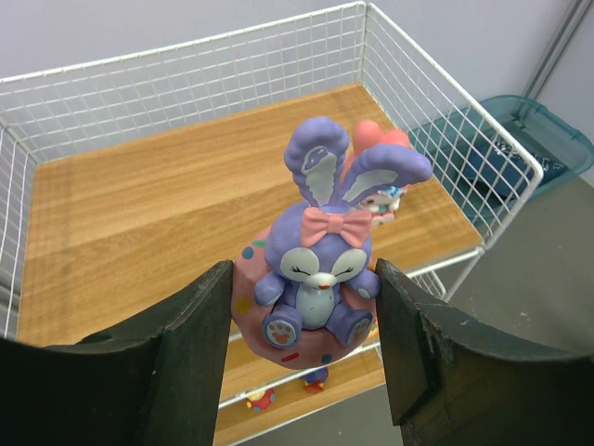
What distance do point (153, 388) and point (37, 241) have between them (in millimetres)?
238

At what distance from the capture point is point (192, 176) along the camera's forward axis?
0.914ft

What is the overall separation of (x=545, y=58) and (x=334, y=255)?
956 mm

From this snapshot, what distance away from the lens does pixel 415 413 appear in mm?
88

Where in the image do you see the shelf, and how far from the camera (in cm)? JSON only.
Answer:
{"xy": [139, 200], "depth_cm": 26.7}

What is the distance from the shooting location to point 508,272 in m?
0.665

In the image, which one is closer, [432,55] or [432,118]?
[432,55]

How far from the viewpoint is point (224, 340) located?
12.4 centimetres

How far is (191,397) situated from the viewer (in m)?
0.092

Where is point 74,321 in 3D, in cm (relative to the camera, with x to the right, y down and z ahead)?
(-13.6, 5.8, 21.5)

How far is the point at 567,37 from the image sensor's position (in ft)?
2.482

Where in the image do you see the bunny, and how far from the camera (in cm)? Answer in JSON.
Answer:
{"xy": [318, 258], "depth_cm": 11.5}

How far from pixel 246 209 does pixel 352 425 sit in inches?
17.20

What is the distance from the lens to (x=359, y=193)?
10.8 centimetres

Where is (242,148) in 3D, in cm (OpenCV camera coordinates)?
(-4.8, -6.1, 29.5)

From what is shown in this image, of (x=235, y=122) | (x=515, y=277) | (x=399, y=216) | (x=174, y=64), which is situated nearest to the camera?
(x=399, y=216)

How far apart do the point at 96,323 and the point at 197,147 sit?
153 millimetres

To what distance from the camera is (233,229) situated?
0.249m

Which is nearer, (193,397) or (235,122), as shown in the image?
(193,397)
